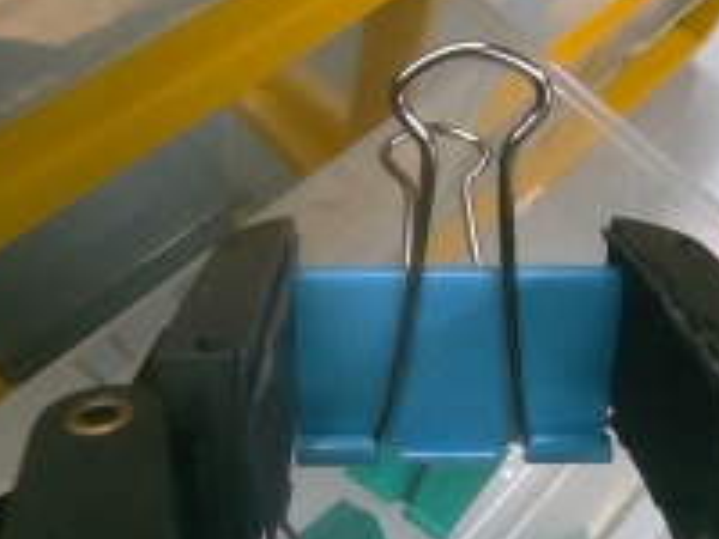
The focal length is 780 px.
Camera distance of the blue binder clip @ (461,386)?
8.8 cm, roughly.
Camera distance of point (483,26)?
14.6 cm, roughly.
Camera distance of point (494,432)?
8.9 cm, roughly.
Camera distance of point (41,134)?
10.2 cm, roughly.
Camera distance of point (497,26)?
14.3 cm, roughly.
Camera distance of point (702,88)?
40.9 cm, roughly.
